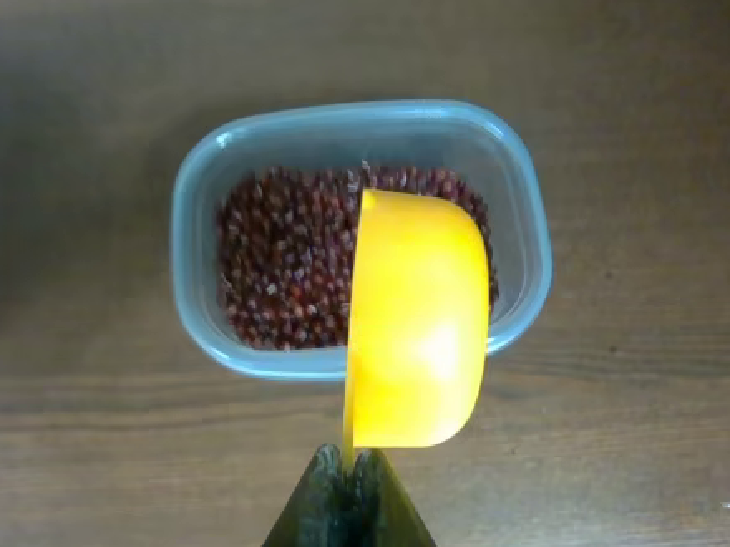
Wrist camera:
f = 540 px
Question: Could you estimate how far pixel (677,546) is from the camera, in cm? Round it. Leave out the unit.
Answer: 27

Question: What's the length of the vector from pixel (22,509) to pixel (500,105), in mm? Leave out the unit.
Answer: 347

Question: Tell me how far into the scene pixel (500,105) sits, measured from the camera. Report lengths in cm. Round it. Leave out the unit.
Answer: 34

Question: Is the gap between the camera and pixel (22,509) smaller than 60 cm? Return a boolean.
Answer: True

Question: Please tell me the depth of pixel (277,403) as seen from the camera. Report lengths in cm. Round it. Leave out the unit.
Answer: 28

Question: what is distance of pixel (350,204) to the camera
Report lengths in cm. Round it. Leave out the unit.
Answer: 26

